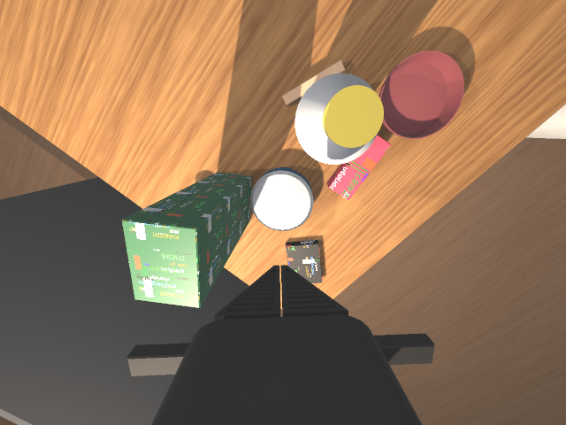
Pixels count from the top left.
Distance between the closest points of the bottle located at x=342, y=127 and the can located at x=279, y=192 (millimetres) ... 35
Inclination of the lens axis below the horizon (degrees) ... 70
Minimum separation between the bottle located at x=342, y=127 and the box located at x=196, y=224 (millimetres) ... 86
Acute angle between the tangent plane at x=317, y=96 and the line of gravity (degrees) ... 26
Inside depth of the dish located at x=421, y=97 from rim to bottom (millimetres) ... 22
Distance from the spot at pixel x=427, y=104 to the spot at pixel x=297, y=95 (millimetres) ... 159
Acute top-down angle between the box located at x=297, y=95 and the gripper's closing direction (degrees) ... 27
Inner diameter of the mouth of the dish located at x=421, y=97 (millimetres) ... 87
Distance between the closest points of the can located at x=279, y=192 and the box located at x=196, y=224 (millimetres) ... 5
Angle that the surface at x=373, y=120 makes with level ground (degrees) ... 0
